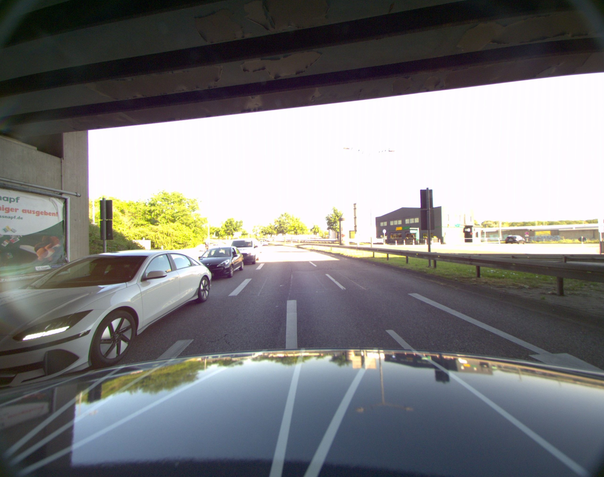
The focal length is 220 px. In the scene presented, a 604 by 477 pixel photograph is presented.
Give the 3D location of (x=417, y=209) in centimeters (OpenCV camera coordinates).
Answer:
(2475, -607, 4579)

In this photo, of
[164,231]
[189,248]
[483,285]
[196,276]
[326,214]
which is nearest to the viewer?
[196,276]

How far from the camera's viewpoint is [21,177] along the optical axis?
660cm

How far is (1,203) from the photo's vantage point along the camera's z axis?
6065 millimetres

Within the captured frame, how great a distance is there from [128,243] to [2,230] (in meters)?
11.2

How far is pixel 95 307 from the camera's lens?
9.21ft

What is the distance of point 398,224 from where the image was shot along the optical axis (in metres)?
50.4

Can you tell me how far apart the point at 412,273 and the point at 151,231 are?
1808 inches

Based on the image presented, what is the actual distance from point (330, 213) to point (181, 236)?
35.4 m

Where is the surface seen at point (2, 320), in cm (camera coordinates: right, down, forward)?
(-349, 96, 254)

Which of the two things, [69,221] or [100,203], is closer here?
[69,221]

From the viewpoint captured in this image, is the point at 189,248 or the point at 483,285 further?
the point at 189,248

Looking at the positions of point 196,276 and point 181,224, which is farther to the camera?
point 181,224

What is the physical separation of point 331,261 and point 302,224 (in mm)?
35191

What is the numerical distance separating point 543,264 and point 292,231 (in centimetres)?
4430

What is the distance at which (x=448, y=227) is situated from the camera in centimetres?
4128

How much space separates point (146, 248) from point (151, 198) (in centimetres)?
4340

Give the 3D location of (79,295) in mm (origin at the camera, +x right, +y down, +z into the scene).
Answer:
(-3257, 830, 3175)

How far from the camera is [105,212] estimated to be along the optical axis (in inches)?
385

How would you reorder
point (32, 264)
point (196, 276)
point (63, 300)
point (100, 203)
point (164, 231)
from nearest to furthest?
point (63, 300) < point (196, 276) < point (32, 264) < point (100, 203) < point (164, 231)

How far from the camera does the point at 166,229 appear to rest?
4320cm

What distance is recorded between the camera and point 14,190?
641 cm

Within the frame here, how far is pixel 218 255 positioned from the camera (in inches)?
440
